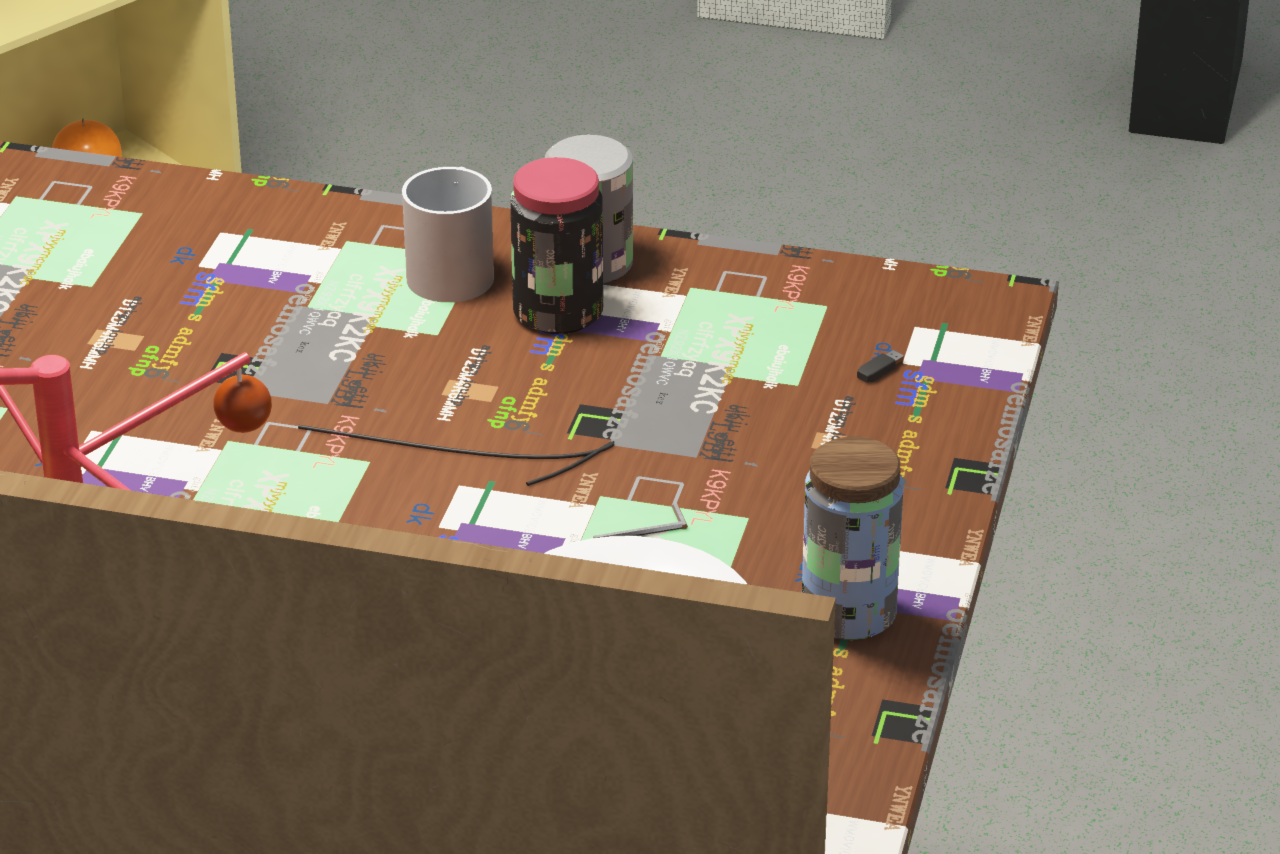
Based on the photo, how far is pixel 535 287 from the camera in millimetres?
2852

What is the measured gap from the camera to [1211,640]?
3926mm

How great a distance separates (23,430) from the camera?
8.193 ft

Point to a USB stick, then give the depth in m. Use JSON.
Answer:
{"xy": [879, 366], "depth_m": 2.826}

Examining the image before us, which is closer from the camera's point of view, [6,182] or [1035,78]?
[6,182]

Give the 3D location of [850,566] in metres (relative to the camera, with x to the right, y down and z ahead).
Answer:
(0.152, 0.101, 2.504)

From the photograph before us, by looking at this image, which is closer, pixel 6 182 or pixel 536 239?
pixel 536 239

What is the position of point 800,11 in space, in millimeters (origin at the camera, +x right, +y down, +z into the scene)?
(235, -607, 5064)

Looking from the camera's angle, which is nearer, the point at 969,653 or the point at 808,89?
the point at 969,653

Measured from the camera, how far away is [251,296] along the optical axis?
2928 millimetres

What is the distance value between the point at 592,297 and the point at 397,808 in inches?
39.54

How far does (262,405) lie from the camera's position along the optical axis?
253.4 centimetres

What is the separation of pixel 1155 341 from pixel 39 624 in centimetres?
270.7

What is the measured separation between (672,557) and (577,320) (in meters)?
0.329

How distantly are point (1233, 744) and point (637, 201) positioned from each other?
130.0 cm

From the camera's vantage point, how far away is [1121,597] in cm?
399.0

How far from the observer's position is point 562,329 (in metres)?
2.872

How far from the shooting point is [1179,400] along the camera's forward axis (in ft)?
14.149
